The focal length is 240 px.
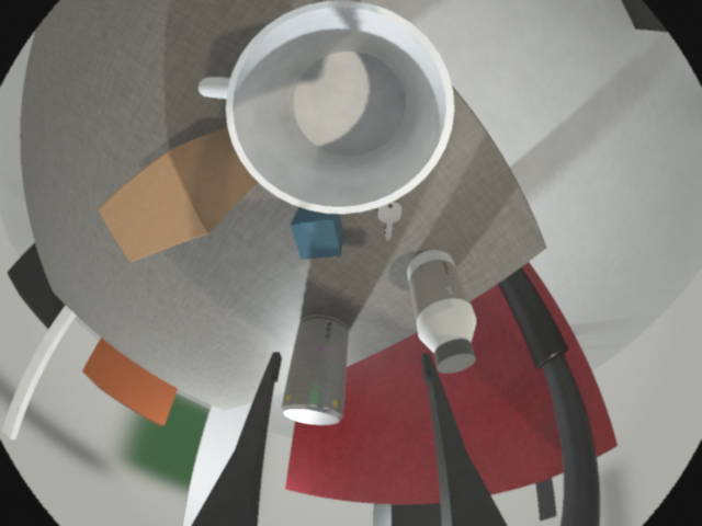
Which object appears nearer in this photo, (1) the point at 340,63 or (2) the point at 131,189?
(2) the point at 131,189

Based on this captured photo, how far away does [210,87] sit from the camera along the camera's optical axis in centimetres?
7.5

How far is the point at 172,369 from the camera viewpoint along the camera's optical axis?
50.7 centimetres

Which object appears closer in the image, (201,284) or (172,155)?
(172,155)

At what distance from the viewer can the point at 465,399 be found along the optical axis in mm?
463

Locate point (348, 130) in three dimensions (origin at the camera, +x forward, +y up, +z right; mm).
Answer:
(160, 96, -2)

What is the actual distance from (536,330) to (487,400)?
0.187 meters

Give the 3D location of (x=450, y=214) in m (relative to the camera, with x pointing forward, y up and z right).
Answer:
(0.202, 0.043, 0.088)

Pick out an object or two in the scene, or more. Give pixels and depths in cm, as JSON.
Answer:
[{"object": "block", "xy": [317, 233], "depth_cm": 18.3}, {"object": "mug", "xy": [338, 106], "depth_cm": 14.9}, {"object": "can", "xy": [317, 372], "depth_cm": 22.8}, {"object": "bottle", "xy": [442, 310], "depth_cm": 17.1}, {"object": "key", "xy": [389, 216], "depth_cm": 20.4}, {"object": "box", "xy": [178, 196], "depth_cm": 9.8}]

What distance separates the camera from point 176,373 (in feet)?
1.705

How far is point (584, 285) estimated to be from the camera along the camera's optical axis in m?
1.076

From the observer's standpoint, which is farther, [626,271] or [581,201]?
[626,271]

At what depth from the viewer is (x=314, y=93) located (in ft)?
0.468

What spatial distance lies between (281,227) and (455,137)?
0.557 ft

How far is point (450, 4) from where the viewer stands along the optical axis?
397 mm

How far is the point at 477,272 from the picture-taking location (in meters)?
0.242

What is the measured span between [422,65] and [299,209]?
148mm

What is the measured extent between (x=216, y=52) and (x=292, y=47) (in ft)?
0.345
